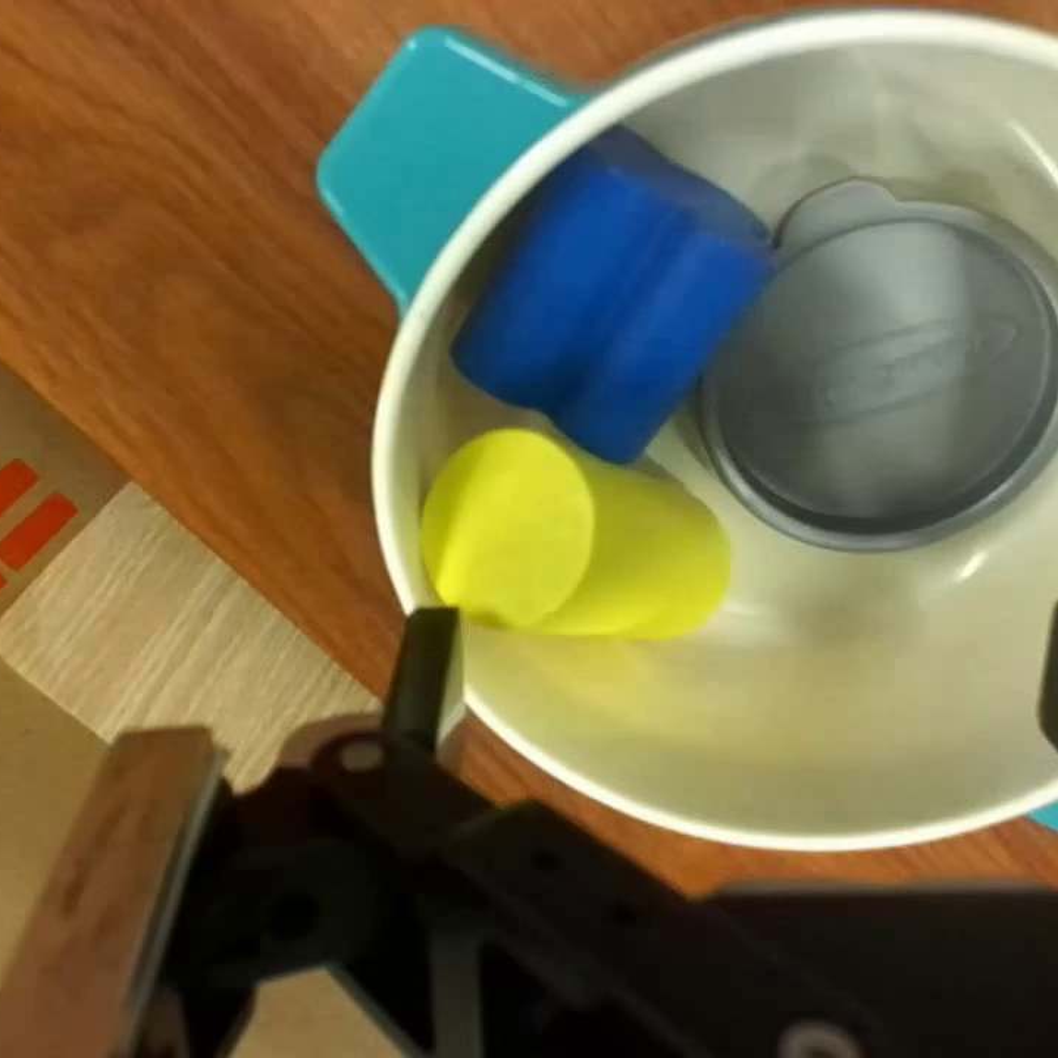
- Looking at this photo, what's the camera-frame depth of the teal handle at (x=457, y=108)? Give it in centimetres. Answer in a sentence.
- The depth of the teal handle at (x=457, y=108) is 13.1 centimetres.
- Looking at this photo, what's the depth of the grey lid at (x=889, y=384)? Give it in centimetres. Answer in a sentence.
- The depth of the grey lid at (x=889, y=384) is 19.3 centimetres.
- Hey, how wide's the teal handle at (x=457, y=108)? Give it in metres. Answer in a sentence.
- The true width of the teal handle at (x=457, y=108) is 0.018 metres.
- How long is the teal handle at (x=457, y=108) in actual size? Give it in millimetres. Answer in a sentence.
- Tip to tip, the teal handle at (x=457, y=108) measures about 30 millimetres.
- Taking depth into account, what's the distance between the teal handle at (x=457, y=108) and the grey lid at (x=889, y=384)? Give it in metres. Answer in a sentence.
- The teal handle at (x=457, y=108) and the grey lid at (x=889, y=384) sit about 0.098 metres from each other.
